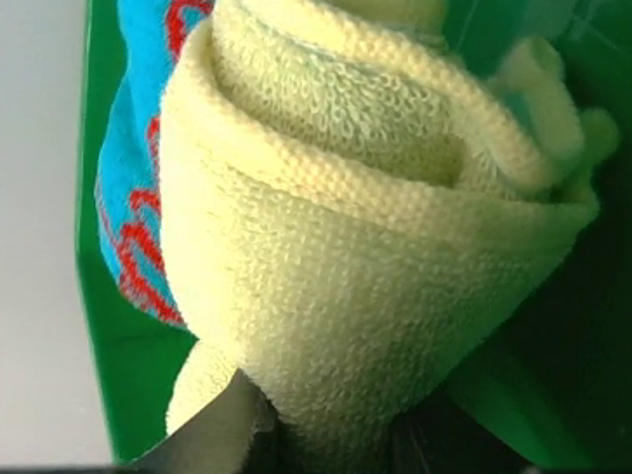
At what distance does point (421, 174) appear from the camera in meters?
0.087

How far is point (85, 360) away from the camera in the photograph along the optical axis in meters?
0.418

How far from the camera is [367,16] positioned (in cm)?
9.7

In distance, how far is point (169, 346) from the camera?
27.8 cm

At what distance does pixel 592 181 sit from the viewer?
12.0 cm

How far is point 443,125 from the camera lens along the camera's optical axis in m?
0.086

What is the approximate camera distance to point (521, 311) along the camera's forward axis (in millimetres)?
139

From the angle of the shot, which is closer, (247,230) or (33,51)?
(247,230)

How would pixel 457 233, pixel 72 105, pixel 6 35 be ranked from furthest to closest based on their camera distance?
1. pixel 72 105
2. pixel 6 35
3. pixel 457 233

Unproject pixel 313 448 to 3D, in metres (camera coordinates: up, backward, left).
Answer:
(-0.032, -0.103, 0.000)

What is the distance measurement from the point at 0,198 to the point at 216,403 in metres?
0.257

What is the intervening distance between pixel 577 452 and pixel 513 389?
0.020 meters

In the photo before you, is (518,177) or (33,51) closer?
(518,177)

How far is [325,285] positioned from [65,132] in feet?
0.840

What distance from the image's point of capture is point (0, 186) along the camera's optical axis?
1.036 ft

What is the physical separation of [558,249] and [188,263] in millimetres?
51

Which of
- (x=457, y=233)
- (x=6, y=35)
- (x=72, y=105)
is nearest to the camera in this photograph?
(x=457, y=233)

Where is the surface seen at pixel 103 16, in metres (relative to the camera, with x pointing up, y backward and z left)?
(0.077, -0.243, 0.074)

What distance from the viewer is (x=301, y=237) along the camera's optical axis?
84mm

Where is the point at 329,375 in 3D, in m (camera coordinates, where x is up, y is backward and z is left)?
(-0.019, -0.094, -0.002)

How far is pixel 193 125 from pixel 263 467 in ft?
0.150

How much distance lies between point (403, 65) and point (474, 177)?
17 millimetres

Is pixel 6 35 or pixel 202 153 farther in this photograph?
pixel 6 35
